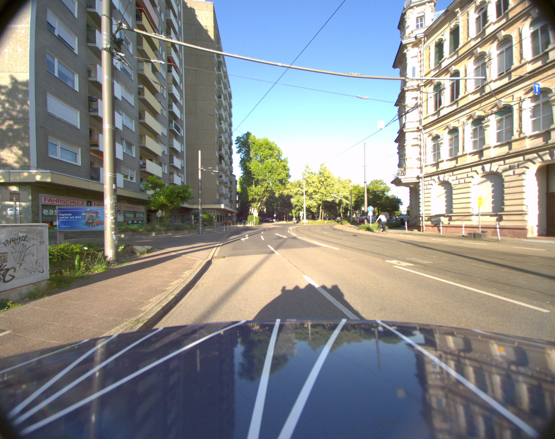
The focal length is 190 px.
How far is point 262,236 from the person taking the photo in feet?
57.4

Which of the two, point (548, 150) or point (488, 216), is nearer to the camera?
point (548, 150)

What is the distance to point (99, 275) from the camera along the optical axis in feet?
17.7

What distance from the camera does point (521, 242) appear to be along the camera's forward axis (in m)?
10.8

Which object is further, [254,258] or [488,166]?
[488,166]

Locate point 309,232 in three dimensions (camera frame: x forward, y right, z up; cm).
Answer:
(2071, 326, -119)

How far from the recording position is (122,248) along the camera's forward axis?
772 cm

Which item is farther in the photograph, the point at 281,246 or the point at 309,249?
the point at 281,246

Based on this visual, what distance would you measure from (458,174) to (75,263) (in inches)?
844

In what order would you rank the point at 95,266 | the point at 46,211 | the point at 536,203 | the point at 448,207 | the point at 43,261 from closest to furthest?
the point at 43,261, the point at 95,266, the point at 536,203, the point at 46,211, the point at 448,207

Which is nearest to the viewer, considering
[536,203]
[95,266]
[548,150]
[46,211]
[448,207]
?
[95,266]

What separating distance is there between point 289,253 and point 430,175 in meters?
15.0

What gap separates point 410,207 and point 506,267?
15.4 m

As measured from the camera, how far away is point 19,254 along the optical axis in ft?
11.6

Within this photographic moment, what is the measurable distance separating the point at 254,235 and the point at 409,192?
16350mm

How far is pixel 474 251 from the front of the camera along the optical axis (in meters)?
9.01

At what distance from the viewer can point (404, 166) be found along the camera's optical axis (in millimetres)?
19348

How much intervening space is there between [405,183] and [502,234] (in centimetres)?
758

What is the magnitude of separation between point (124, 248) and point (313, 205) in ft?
153

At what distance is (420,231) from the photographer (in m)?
17.4

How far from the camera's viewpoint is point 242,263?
749 cm

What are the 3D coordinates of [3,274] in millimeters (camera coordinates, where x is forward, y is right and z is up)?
(3285, -4644, -889)

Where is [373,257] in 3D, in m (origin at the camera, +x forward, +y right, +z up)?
(7.87, 3.81, -1.46)
